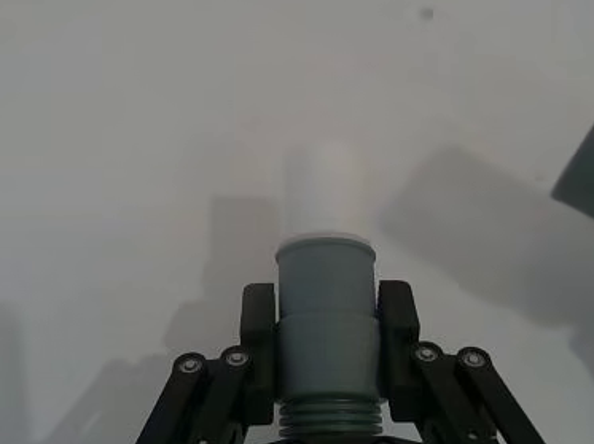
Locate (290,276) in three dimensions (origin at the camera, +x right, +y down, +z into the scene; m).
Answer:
(-0.001, 0.012, 0.144)

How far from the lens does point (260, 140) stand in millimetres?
189

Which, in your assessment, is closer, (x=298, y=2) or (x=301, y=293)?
(x=301, y=293)

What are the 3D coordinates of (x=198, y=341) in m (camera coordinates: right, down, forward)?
(-0.025, 0.030, 0.158)

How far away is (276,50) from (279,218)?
6.2 centimetres

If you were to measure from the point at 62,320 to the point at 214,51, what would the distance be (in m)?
0.097

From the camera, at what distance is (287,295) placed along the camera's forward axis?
14.3 cm

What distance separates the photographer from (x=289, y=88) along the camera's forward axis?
199 mm

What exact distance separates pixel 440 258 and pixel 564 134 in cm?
6.6

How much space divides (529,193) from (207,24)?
11.6 cm

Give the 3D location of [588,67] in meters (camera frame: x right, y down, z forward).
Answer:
(0.102, -0.054, 0.217)

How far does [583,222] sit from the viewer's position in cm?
18.8

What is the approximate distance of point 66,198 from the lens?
6.82 inches

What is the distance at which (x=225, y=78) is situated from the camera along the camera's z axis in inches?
7.79

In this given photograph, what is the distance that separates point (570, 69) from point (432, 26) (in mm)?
50

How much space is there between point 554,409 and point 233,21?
0.503 feet

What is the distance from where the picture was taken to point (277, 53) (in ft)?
0.672

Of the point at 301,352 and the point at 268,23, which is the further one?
the point at 268,23

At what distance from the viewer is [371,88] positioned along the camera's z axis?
0.664 feet

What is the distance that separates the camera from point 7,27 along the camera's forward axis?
0.199m
